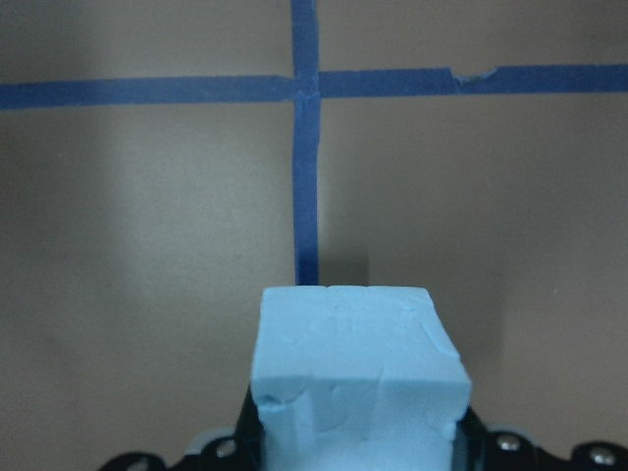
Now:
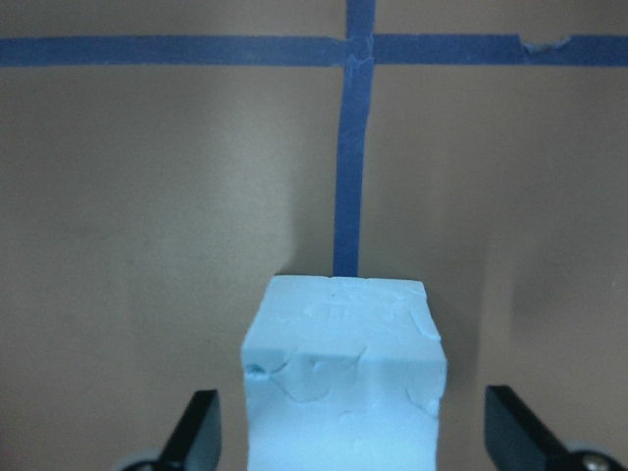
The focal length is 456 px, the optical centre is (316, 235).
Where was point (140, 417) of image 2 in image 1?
[124, 430]
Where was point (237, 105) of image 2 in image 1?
[199, 138]
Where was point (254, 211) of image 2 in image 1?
[220, 234]
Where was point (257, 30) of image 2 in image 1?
[213, 71]
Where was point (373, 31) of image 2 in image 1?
[318, 69]
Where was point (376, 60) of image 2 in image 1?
[322, 94]
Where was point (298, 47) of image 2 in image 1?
[252, 85]
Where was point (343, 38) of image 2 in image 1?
[292, 76]
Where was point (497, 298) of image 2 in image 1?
[447, 307]
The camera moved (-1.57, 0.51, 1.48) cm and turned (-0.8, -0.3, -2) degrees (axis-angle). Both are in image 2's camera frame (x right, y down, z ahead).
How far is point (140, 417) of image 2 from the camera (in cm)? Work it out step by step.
Match in image 1: (124, 430)
Lens distortion: small
With the camera's turn undone = (124, 430) rotated by (0.8, 0.3, 2) degrees = (121, 415)
Parallax in x = 121 − 140 = -19 px
Pixels from centre = 121 − 316 = -195 px
Depth = (focal length × move right − pixels from centre × move ahead) ÷ parallax = (456 × (-1.57) − (-195) × 1.48) ÷ (-19) = (-715.92 − (-288.6)) ÷ (-19) = -427.32 ÷ (-19) = 22.5 cm
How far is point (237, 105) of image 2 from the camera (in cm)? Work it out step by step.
Match in image 1: (199, 138)
Lens distortion: small
With the camera's turn undone = (199, 138) rotated by (0.8, 0.3, 2) degrees = (205, 127)
Parallax in x = 205 − 237 = -32 px
Pixels from centre = 205 − 316 = -111 px
Depth = (focal length × move right − pixels from centre × move ahead) ÷ parallax = (456 × (-1.57) − (-111) × 1.48) ÷ (-32) = (-715.92 − (-164.28)) ÷ (-32) = -551.64 ÷ (-32) = 17.2 cm
